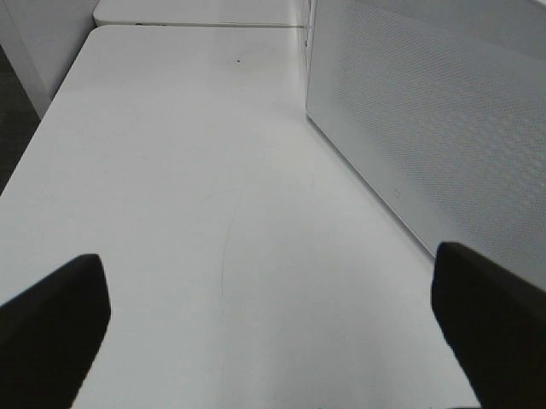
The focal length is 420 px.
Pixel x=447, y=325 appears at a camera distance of 11.5 centimetres.
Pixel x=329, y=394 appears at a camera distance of 33.7 centimetres.
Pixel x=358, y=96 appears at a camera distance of 43.1 centimetres.
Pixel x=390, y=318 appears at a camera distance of 37.9 centimetres.
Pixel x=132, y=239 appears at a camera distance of 43.1 centimetres.
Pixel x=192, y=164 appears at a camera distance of 50.2 centimetres.
